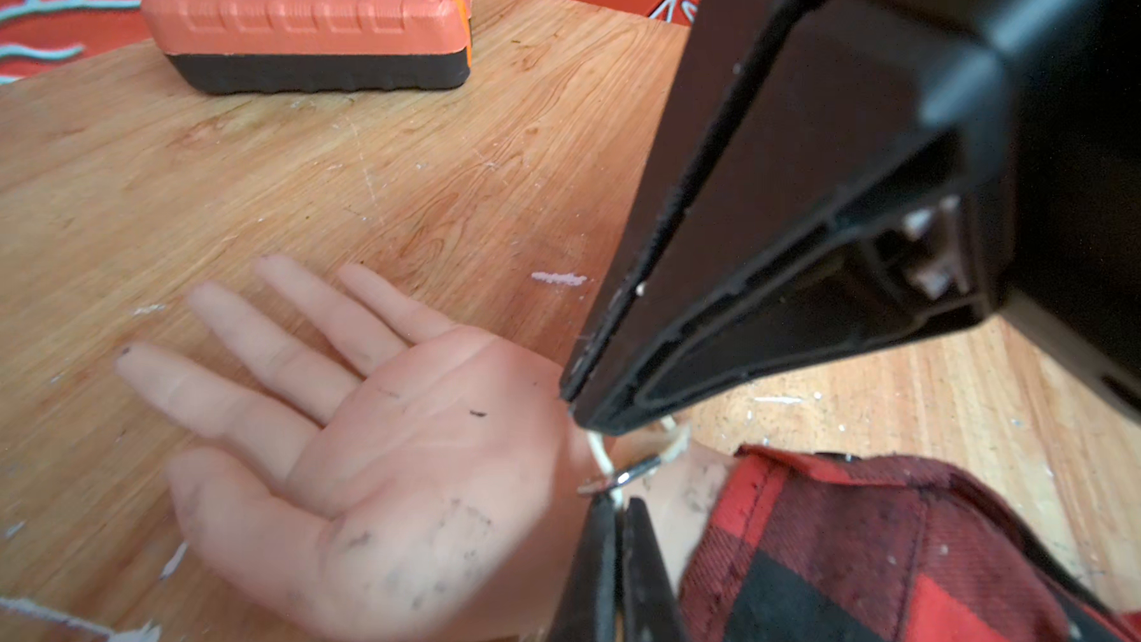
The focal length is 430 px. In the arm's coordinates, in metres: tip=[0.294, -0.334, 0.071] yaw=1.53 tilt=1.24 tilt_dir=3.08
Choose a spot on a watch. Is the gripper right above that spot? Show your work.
Watch: at (624, 474)
Going straight down, the gripper lands at: (607, 581)
Error right in the image ≈ 0.001 m
Error up in the image ≈ 0.009 m
Image right, in the arm's axes = (cos(yaw), sin(yaw)) = (cos(1.53), sin(1.53)) = (0.041, 0.999)
Image up, in the arm's axes = (-sin(yaw), cos(yaw)) = (-0.999, 0.041)
Move = error right * image right + error up * image up = 0.001 * (0.041, 0.999) + 0.009 * (-0.999, 0.041) = (-0.009, 0.001) m
Goal = tip + move = (0.294, -0.334) + (-0.009, 0.001) = (0.285, -0.333) m
Length of the move = sqrt((-0.009)^2 + 0.001^2) = 0.009 m
Lined up (within 0.02 m)? 0.009 < 0.02, so yes
